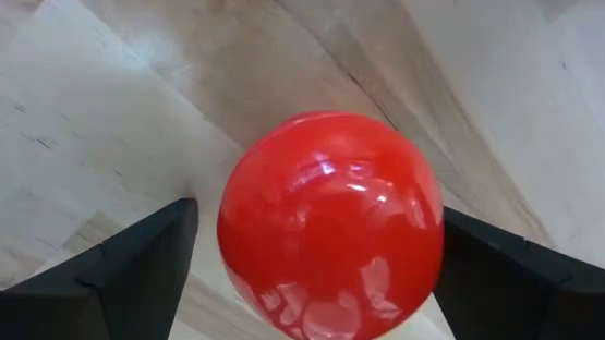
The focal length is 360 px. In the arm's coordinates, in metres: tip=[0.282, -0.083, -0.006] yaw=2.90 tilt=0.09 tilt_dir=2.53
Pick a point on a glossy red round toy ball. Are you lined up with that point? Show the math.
Glossy red round toy ball: pixel (330, 227)
Going straight down, the gripper lands at: (311, 213)
Gap right in the image ≈ -0.002 m
Gap up in the image ≈ 0.018 m (measured parallel to the ground, though from here the point appears below the landing spot)
Image right, in the arm's axes = (cos(yaw), sin(yaw)) = (cos(2.90), sin(2.90)) = (-0.971, 0.239)
Image up, in the arm's axes = (-sin(yaw), cos(yaw)) = (-0.239, -0.971)
Move = gap right · image right + gap up · image up = -0.002 · (-0.971, 0.239) + 0.018 · (-0.239, -0.971) = (-0.002, -0.018) m
New position = tip + move = (0.282, -0.083) + (-0.002, -0.018) = (0.280, -0.101) m
Distance to move = √((-0.002)² + (-0.018)²) = 0.018 m
Lined up (within 0.02 m)? 0.018 < 0.02, so yes
